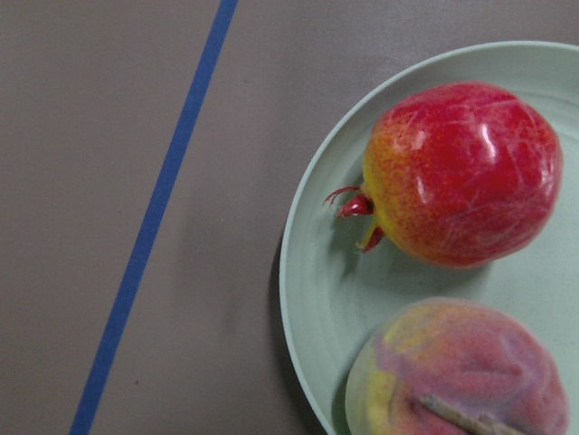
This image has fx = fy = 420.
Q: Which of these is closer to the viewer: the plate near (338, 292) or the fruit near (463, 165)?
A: The fruit.
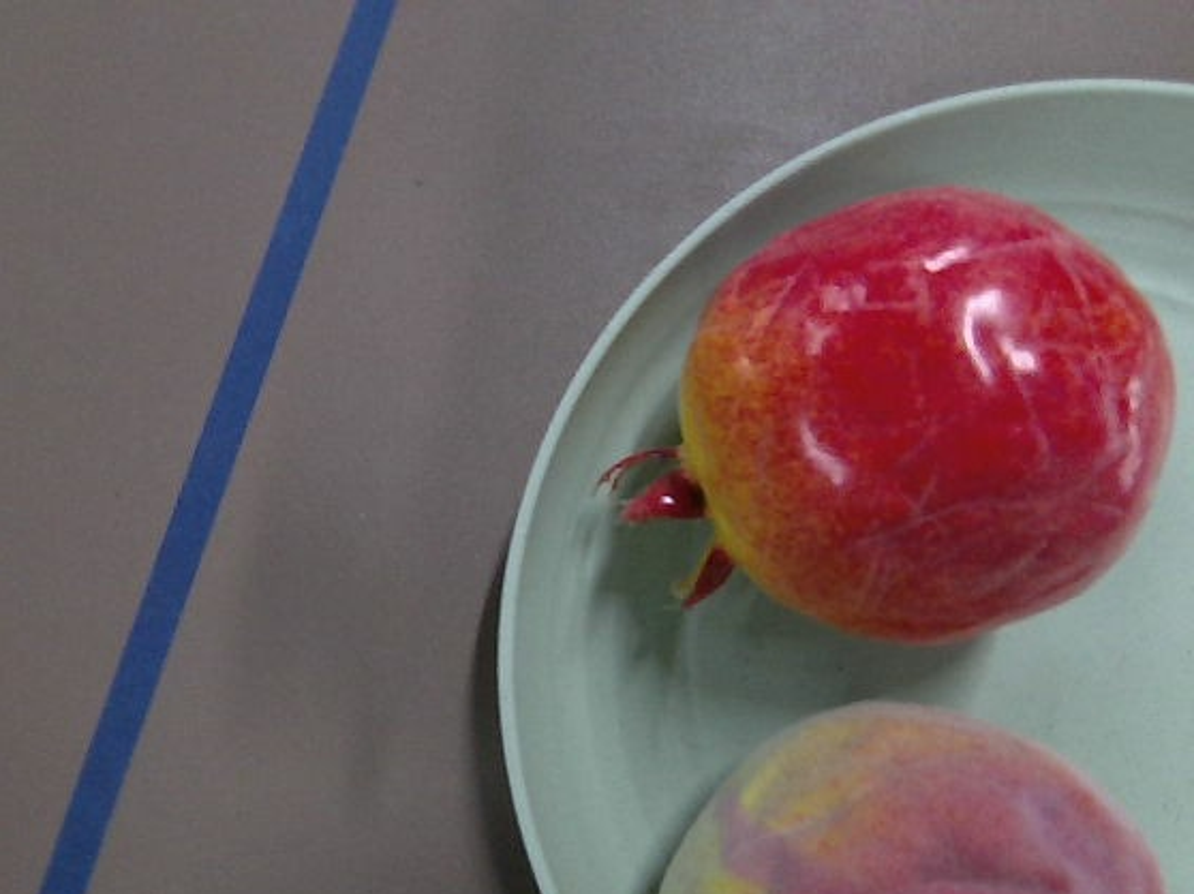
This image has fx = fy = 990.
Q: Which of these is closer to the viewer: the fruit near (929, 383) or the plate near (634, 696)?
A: The fruit.
